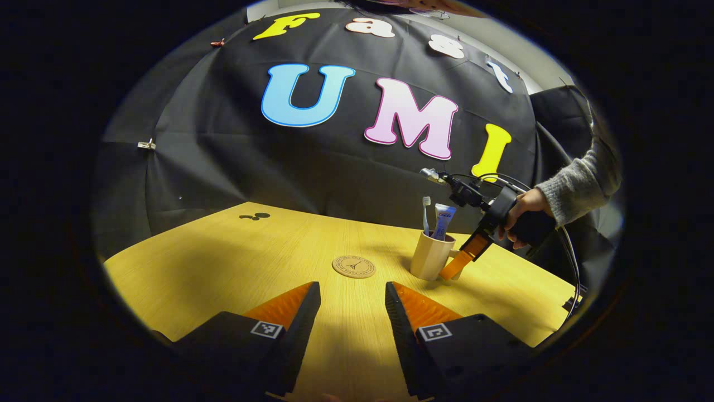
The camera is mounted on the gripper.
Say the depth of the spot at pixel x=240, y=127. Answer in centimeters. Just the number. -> 50.5
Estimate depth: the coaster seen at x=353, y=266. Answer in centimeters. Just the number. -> 35.7
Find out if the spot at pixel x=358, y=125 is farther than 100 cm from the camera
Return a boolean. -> false
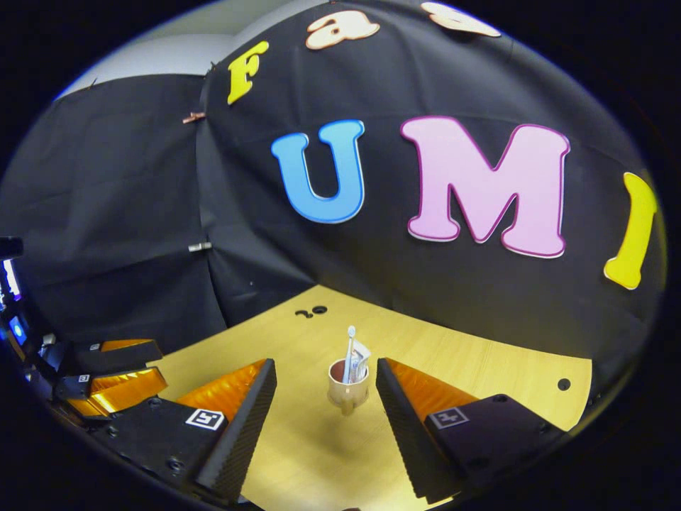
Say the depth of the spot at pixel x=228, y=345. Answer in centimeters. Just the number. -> 58.6
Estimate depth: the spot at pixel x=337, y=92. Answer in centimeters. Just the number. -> 41.4
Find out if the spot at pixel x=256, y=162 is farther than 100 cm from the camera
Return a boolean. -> false
